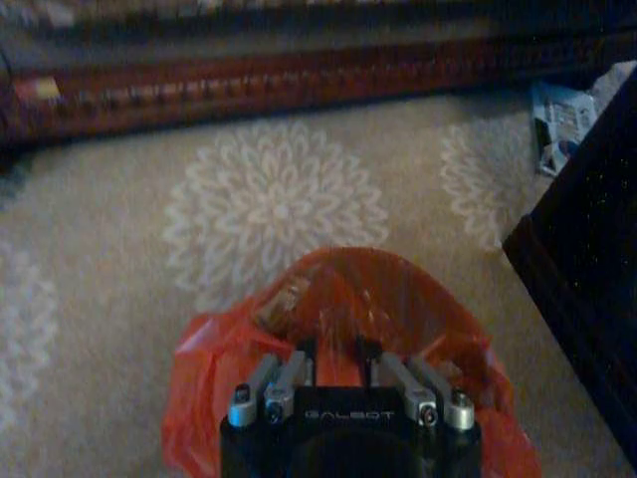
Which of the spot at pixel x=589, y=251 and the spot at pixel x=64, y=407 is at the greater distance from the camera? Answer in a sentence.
Checking the spot at pixel x=589, y=251 against the spot at pixel x=64, y=407, the farther from the camera turns out to be the spot at pixel x=589, y=251.

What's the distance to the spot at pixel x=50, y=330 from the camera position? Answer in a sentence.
The spot at pixel x=50, y=330 lies at roughly 49.5cm from the camera.

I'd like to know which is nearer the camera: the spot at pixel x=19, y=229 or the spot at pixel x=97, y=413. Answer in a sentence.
From the camera's viewpoint, the closer of the spot at pixel x=19, y=229 and the spot at pixel x=97, y=413 is the spot at pixel x=97, y=413.

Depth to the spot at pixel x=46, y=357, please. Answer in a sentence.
The estimated depth of the spot at pixel x=46, y=357 from the camera is 47.5cm.

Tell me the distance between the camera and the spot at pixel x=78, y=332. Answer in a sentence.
In camera coordinates, the spot at pixel x=78, y=332 has a depth of 49.9cm.

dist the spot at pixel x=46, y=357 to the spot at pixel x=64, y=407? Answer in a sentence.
The Euclidean distance from the spot at pixel x=46, y=357 to the spot at pixel x=64, y=407 measures 7.2cm.

